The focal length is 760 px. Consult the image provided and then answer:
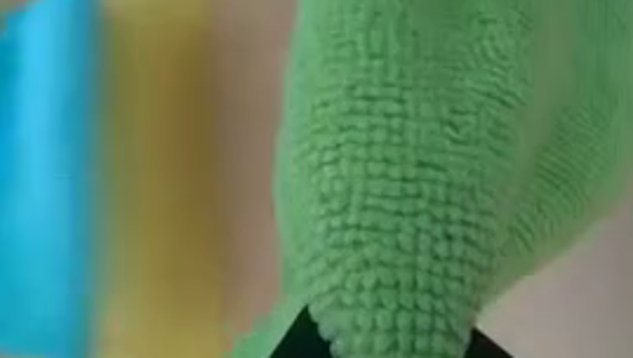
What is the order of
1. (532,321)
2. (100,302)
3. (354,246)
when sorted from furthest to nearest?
(100,302) > (532,321) > (354,246)

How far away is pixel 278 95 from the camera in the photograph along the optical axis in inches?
13.73

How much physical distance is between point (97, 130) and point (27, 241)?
54 mm

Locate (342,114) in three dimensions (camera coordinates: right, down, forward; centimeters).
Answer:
(0.3, -0.8, 9.6)

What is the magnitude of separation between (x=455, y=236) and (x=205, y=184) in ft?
0.897

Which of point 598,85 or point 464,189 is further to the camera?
point 598,85

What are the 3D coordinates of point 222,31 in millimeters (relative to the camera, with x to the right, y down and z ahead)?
(-47, -74, 385)

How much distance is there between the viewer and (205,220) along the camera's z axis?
349 millimetres

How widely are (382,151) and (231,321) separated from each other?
0.837 feet

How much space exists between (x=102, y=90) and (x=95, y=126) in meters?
0.016

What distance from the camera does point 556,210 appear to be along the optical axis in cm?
11.8

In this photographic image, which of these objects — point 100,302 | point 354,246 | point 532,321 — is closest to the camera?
point 354,246

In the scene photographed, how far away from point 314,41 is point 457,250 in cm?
3.5

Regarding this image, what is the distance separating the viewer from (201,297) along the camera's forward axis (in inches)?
13.13

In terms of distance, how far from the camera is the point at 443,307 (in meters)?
0.086

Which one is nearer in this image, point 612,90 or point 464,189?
point 464,189

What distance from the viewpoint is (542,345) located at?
0.241 metres

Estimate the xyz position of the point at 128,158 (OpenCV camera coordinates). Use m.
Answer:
(-0.079, -0.008, 0.319)

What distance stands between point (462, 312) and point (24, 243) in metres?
0.267

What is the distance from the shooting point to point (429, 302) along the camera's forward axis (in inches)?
3.36

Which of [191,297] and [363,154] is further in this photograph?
[191,297]

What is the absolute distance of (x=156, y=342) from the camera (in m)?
0.307

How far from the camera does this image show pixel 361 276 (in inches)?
3.42
